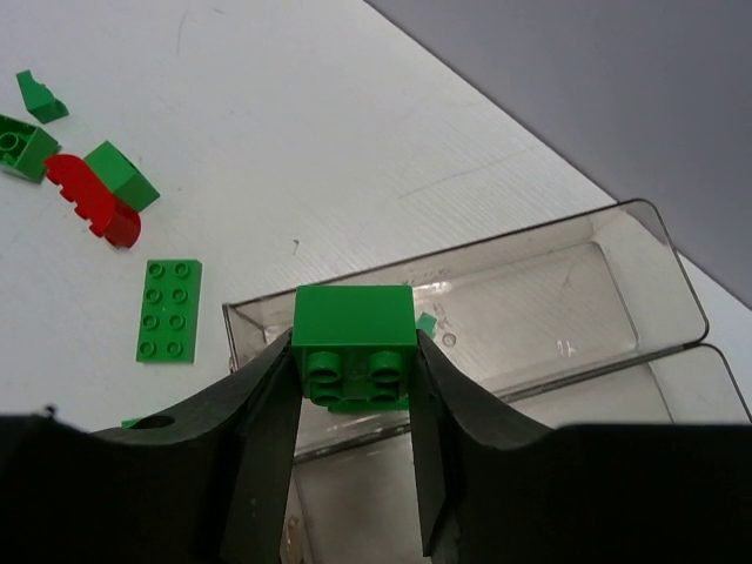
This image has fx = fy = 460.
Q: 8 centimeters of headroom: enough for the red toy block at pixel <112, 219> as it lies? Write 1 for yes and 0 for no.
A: 1
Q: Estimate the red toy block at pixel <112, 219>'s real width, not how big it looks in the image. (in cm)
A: 2.2 centimeters
